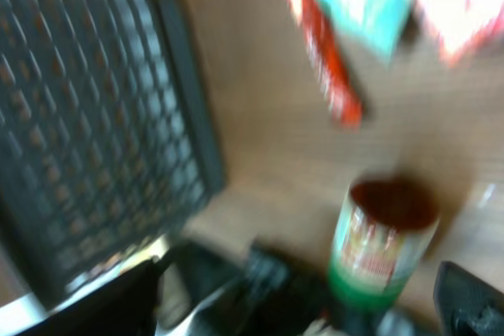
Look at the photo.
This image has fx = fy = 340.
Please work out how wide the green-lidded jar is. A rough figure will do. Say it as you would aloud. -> six centimetres
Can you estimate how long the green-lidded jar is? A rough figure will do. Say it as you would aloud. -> eleven centimetres
